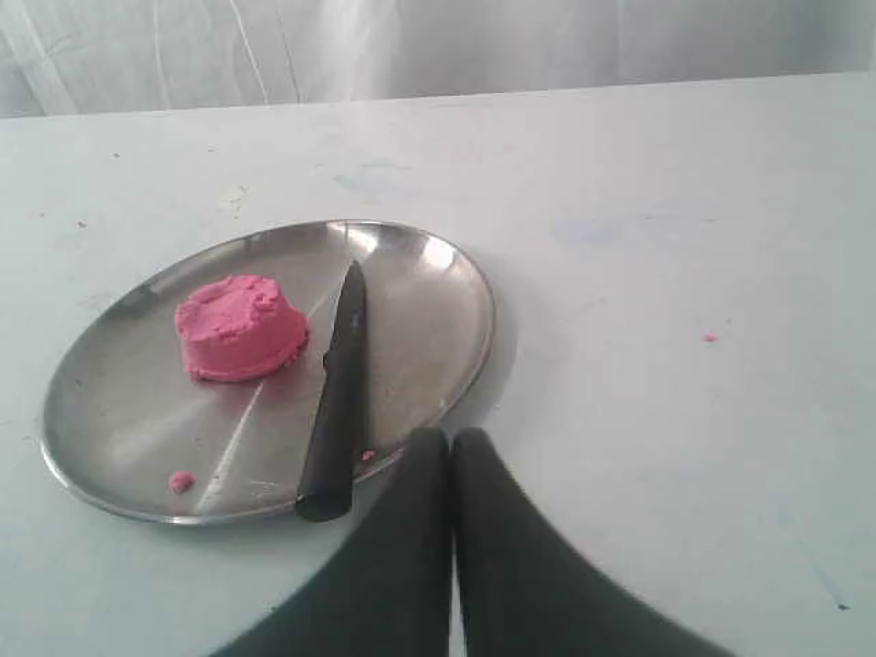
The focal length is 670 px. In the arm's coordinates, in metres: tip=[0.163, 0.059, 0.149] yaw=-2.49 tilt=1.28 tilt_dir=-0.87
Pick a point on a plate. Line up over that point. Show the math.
Plate: at (129, 420)
Spot straight below the gripper: below the image
Error right in the image ≈ -0.186 m
Error up in the image ≈ 0.176 m
Image right, in the arm's axes = (cos(yaw), sin(yaw)) = (cos(-2.49), sin(-2.49)) = (-0.795, -0.606)
Image up, in the arm's axes = (-sin(yaw), cos(yaw)) = (0.606, -0.795)
Move = error right × image right + error up × image up = -0.186 × (-0.795, -0.606) + 0.176 × (0.606, -0.795) = (0.255, -0.027) m
New position = tip + move = (0.163, 0.059) + (0.255, -0.027) = (0.418, 0.032) m
Length of the move = √(0.255² + (-0.027)²) = 0.256 m
Lined up before the move (within 0.02 m)? 0.256 ≥ 0.02, so no
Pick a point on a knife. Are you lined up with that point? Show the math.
Knife: at (338, 434)
Spot straight below the gripper: below the image
Error right in the image ≈ -0.064 m
Error up in the image ≈ 0.140 m
Image right, in the arm's axes = (cos(yaw), sin(yaw)) = (cos(-2.49), sin(-2.49)) = (-0.795, -0.606)
Image up, in the arm's axes = (-sin(yaw), cos(yaw)) = (0.606, -0.795)
Move = error right × image right + error up × image up = -0.064 × (-0.795, -0.606) + 0.140 × (0.606, -0.795) = (0.136, -0.073) m
New position = tip + move = (0.163, 0.059) + (0.136, -0.073) = (0.299, -0.014) m
Length of the move = √(0.136² + (-0.073)²) = 0.154 m
Lined up (within 0.02 m)? 0.154 ≥ 0.02, so no
